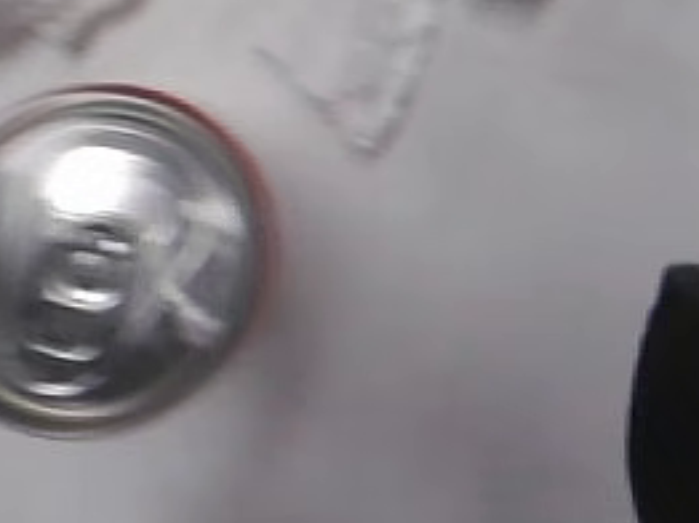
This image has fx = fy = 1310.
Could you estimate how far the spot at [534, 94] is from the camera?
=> 34.0cm or so.
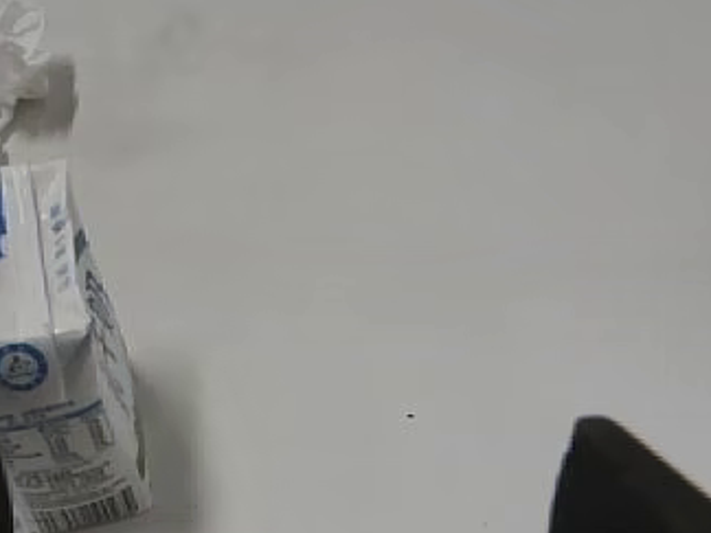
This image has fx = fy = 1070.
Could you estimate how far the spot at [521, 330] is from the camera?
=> 38.1cm or so.
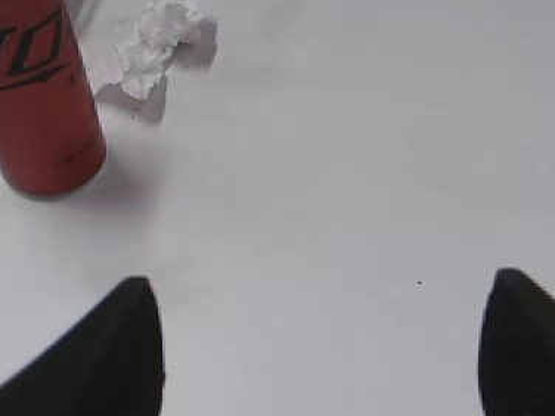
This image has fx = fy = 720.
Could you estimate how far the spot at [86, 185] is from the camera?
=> 39.4cm or so.
